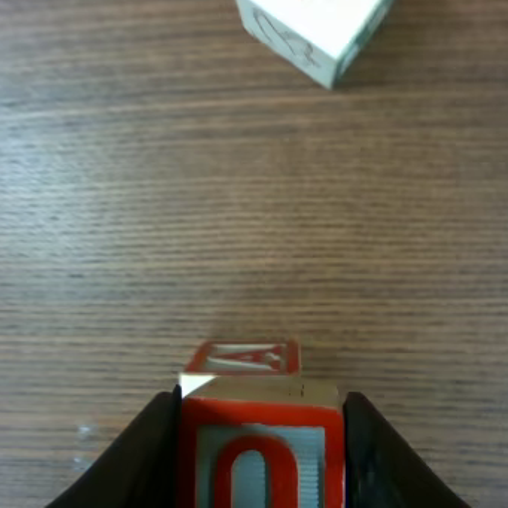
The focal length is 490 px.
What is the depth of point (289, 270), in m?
0.146
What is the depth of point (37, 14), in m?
0.147
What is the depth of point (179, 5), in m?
0.144
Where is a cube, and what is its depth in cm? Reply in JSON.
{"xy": [259, 423], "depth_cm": 8.2}
